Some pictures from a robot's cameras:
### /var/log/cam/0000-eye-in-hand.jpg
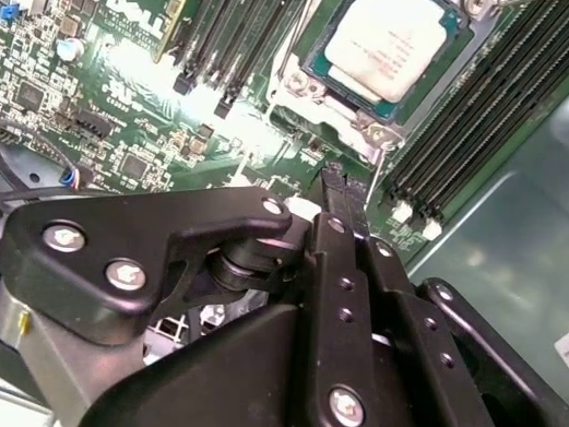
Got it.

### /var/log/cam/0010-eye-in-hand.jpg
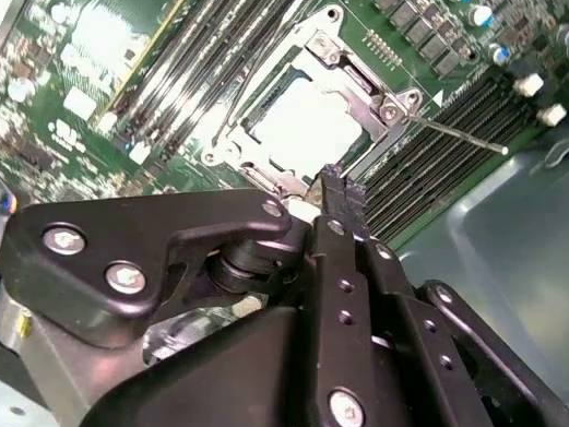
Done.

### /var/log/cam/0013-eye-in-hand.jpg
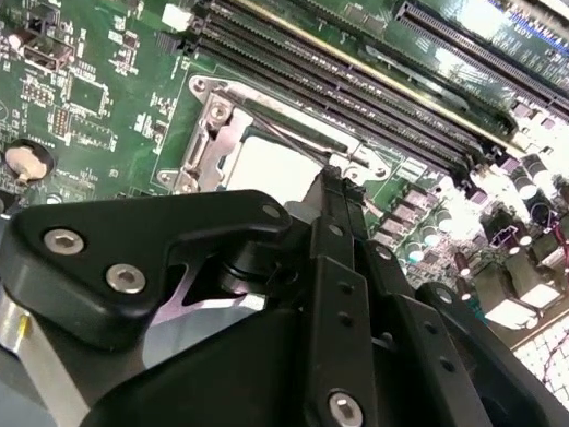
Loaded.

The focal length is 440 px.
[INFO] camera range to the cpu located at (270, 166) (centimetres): 21
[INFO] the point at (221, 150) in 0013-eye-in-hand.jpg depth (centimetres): 21
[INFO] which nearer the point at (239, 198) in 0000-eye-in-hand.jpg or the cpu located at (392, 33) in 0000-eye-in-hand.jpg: point at (239, 198) in 0000-eye-in-hand.jpg
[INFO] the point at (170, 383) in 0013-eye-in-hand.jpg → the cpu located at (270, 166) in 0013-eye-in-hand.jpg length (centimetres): 15
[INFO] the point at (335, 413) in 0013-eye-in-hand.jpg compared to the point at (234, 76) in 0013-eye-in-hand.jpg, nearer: point at (335, 413) in 0013-eye-in-hand.jpg
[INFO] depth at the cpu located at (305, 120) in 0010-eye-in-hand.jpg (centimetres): 21
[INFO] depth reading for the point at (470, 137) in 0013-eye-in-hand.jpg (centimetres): 19
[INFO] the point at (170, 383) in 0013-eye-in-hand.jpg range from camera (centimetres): 6
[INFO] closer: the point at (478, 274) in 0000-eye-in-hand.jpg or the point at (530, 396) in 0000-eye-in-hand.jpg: point at (530, 396) in 0000-eye-in-hand.jpg
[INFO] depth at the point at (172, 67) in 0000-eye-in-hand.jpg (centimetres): 19
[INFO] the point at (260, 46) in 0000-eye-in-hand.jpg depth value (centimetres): 20
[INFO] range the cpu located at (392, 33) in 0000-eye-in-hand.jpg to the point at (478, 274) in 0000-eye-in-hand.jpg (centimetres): 12
